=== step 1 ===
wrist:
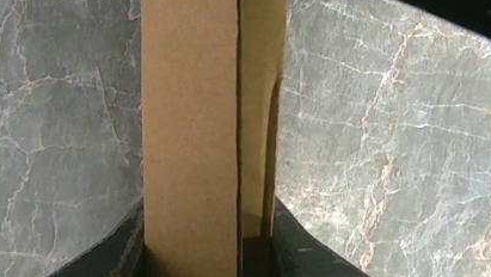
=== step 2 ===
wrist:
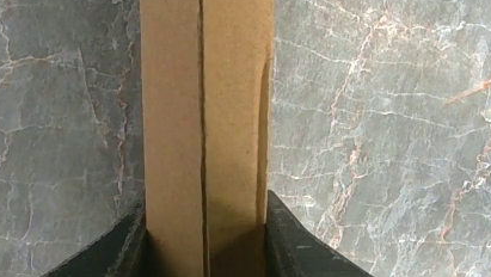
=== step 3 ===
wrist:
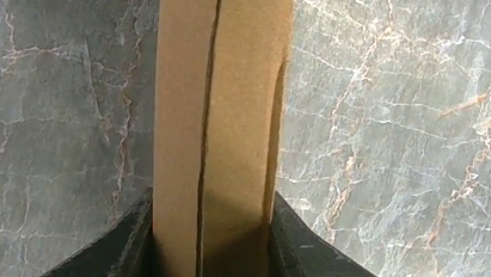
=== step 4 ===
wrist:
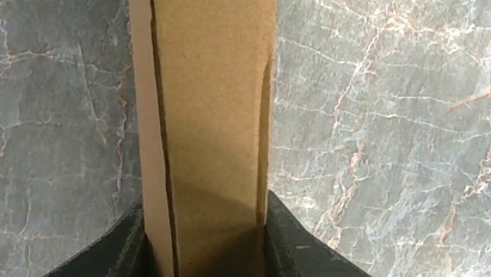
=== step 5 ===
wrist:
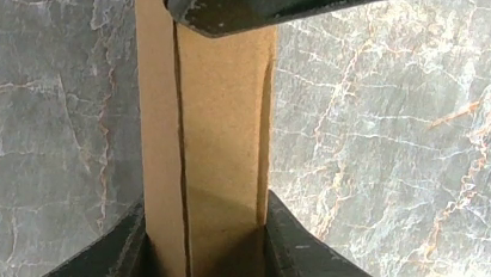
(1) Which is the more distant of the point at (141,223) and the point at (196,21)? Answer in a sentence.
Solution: The point at (141,223) is more distant.
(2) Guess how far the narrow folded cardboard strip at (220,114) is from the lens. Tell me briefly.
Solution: Depth: 104 millimetres.
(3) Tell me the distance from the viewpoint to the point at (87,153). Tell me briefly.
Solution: Around 184 millimetres.
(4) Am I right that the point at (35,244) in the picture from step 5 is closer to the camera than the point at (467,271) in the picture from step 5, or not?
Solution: Yes
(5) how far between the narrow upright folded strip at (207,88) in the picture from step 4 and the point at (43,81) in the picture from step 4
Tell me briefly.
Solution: Roughly 96 millimetres in a straight line.
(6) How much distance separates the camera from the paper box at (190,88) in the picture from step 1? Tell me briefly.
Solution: 92 millimetres.
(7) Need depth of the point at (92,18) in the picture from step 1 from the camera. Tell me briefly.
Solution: 169 millimetres.
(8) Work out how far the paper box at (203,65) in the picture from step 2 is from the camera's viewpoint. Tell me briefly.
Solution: Close to 96 millimetres.
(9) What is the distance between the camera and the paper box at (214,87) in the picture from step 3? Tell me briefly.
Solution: 101 millimetres from the camera.
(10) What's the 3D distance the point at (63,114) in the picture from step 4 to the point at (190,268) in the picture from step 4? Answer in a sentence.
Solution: That's roughly 94 millimetres.
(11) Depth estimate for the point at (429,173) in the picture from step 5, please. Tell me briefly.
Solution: Maybe 207 millimetres.
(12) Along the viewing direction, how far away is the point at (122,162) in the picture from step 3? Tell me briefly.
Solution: Somewhere near 187 millimetres.
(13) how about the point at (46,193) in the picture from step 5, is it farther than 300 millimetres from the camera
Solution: No
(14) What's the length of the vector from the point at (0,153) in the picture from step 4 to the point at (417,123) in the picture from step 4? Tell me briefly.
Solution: Straight line: 154 millimetres.
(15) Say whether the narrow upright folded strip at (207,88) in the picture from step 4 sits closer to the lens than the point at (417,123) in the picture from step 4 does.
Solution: Yes
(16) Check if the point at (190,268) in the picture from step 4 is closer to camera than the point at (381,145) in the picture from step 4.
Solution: Yes
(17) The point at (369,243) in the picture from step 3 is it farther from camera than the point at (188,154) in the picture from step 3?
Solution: Yes
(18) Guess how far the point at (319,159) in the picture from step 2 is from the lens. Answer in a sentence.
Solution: It's 200 millimetres away.
